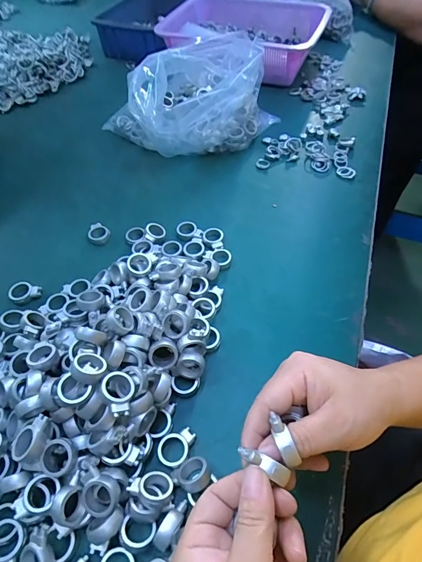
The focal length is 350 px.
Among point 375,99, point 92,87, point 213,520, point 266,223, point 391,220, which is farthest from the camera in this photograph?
point 391,220

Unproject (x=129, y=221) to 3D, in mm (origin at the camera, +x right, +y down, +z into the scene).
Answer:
(-109, -80, 476)

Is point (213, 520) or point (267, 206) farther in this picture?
point (267, 206)

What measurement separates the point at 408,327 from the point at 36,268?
3.669 feet

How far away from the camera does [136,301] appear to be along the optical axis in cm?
34.9

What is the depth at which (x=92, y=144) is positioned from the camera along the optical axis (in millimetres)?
597

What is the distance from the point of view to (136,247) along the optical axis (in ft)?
1.408

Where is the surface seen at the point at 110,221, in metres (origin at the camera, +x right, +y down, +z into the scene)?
(-0.135, -0.081, 0.479)

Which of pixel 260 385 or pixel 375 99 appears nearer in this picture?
pixel 260 385

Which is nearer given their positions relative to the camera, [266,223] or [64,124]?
[266,223]

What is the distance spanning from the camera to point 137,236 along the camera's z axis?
455mm

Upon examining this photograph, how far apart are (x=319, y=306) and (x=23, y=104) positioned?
0.667m

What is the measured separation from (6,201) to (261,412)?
47.8 centimetres

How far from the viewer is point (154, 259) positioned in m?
0.386

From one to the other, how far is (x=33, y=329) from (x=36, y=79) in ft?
1.912

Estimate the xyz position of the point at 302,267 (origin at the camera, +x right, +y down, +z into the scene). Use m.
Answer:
(0.109, -0.017, 0.424)

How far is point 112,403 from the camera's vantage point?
26.7 cm

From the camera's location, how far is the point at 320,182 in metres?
0.516

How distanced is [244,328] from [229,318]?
1.9cm

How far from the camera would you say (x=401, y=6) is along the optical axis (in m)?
0.750

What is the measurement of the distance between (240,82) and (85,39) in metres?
0.544

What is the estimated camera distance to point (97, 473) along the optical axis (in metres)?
0.259

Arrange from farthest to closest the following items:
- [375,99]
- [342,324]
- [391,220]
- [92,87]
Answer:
[391,220] → [92,87] → [375,99] → [342,324]
